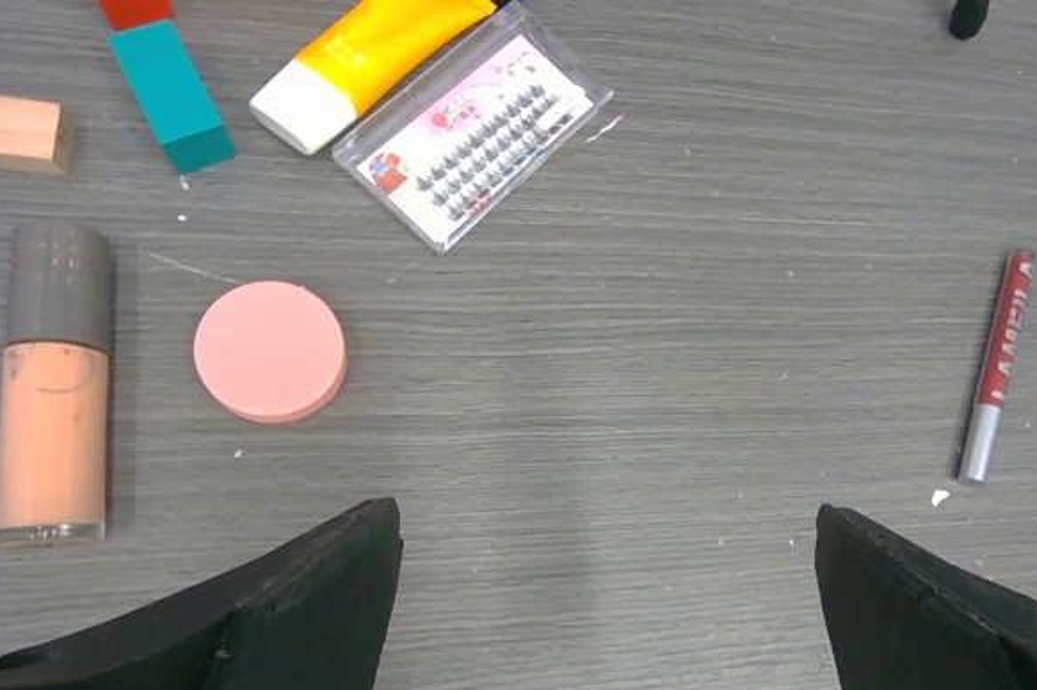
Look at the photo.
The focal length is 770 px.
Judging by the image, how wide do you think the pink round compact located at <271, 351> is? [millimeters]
56 millimeters.
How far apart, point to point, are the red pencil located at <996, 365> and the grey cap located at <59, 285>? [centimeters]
40.7 centimeters.
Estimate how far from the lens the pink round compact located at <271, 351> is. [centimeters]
29.7 centimeters.
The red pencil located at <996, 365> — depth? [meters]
0.384 meters.
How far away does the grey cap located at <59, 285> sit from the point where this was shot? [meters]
0.274 meters.
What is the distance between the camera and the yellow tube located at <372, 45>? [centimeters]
32.7 centimeters.
